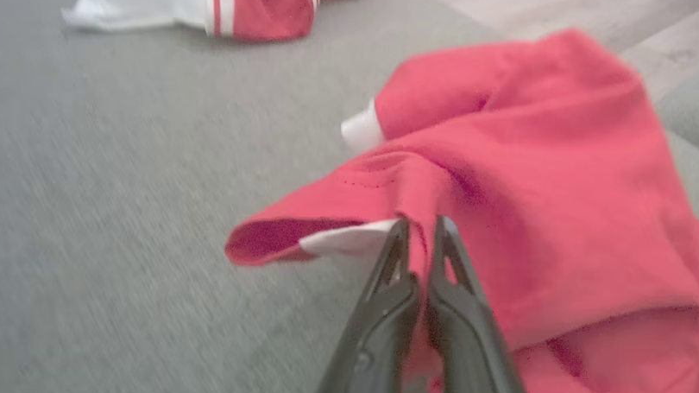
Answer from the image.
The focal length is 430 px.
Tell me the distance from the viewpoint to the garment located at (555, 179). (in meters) 0.106 meters
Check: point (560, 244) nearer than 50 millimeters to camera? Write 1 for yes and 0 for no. 0
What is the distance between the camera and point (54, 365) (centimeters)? 15.7 centimeters
